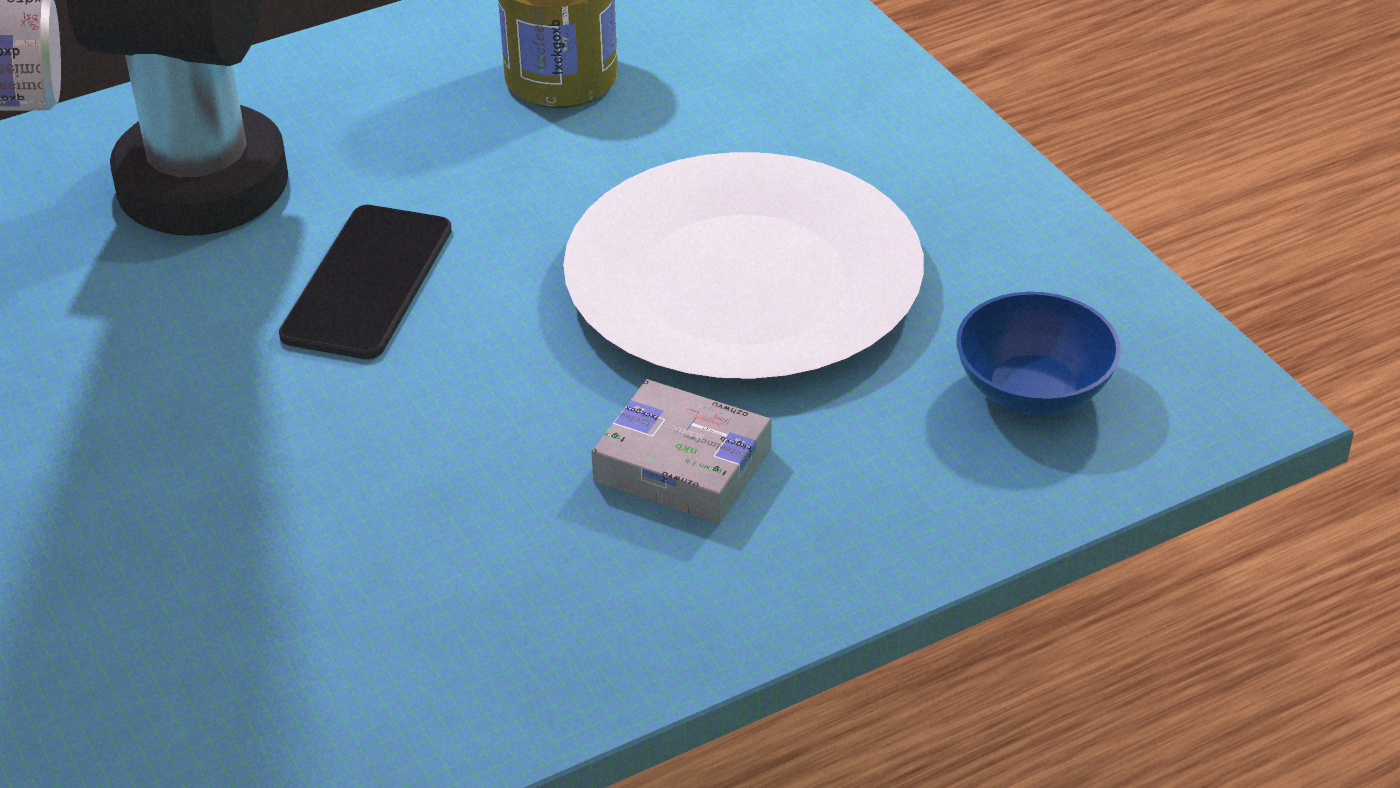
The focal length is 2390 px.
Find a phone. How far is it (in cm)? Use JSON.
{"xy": [366, 282], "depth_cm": 164.7}
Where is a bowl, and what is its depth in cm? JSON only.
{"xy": [1037, 351], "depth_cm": 158.8}
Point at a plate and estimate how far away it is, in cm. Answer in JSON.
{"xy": [743, 265], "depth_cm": 166.2}
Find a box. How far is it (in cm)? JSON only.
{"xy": [682, 450], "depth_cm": 149.0}
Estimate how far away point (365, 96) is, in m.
1.827
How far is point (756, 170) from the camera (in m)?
1.723
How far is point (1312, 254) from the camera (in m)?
2.786
